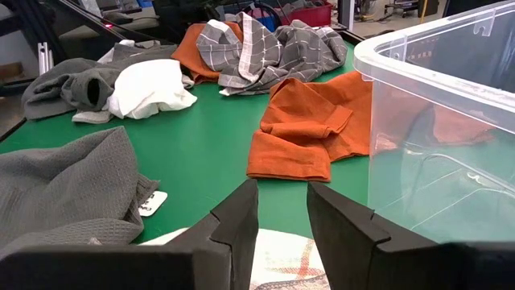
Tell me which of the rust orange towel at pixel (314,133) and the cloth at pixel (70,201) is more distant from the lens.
the rust orange towel

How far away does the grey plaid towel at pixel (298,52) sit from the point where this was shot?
19.0 inches

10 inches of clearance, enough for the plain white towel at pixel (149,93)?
yes

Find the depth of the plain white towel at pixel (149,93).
17.2 inches

